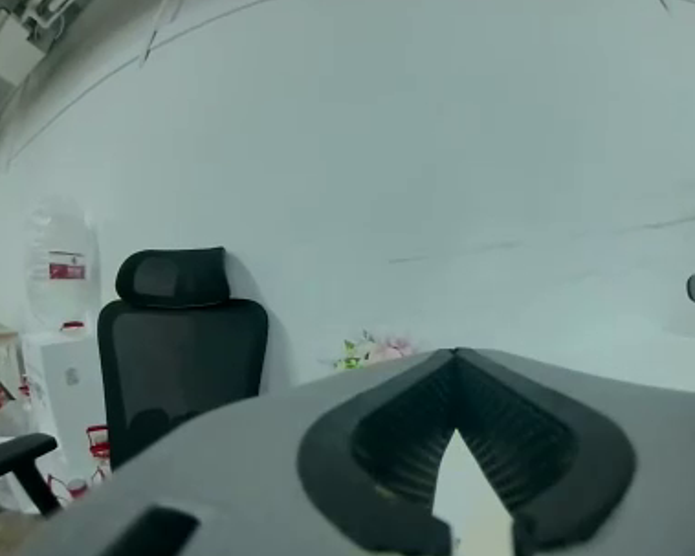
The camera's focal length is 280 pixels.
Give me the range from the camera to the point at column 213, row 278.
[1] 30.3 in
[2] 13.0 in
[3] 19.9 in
1
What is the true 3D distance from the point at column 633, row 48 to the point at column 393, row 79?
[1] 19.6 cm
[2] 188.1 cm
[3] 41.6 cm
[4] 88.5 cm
4
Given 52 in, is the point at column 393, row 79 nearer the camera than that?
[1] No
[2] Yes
2
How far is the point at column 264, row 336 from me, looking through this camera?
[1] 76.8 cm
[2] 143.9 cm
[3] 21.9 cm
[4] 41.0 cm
1
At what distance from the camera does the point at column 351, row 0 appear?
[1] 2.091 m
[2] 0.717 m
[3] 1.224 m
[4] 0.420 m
2
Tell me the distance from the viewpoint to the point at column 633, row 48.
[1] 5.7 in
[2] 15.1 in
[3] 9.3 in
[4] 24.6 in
2
